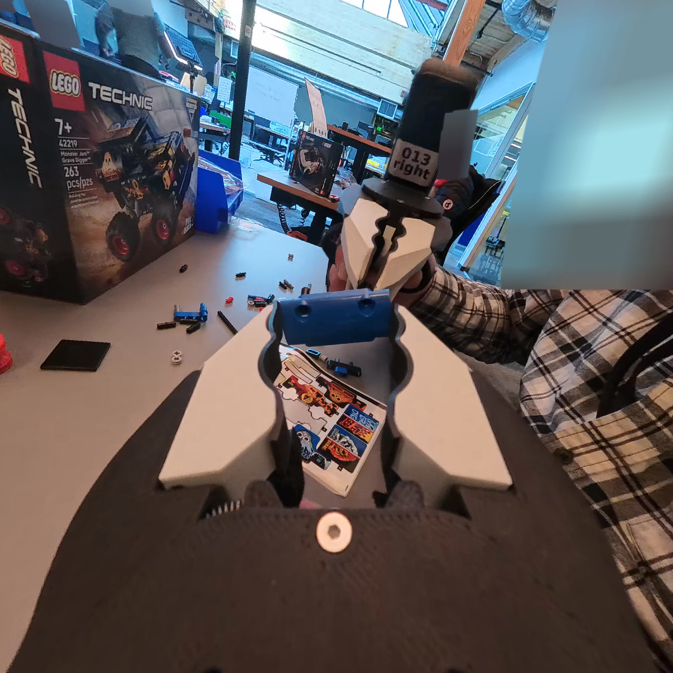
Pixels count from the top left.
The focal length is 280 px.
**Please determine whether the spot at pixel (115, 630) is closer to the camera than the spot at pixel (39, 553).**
yes

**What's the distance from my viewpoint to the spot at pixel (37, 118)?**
19.0 cm

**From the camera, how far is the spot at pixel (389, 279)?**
15.8 cm

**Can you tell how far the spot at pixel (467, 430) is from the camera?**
7.2 cm

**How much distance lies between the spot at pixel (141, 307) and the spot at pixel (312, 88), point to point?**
217.9 cm

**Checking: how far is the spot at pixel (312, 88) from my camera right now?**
181.2 cm

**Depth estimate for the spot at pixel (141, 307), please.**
29.2 cm

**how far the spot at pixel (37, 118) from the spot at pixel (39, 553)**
26.2 cm

